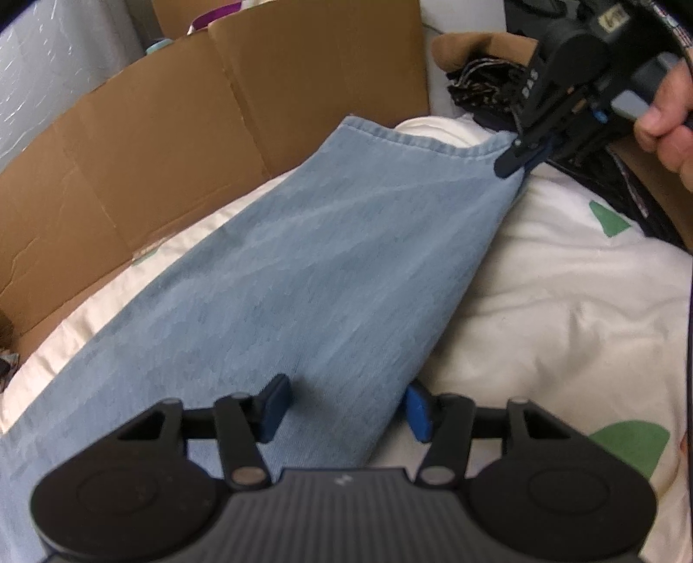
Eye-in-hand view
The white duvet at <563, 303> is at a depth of 0.152 m.
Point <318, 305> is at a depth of 0.187 m.
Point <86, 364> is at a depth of 0.200 m.
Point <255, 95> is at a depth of 0.307 m.
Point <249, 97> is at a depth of 0.307 m.
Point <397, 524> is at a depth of 0.048 m.
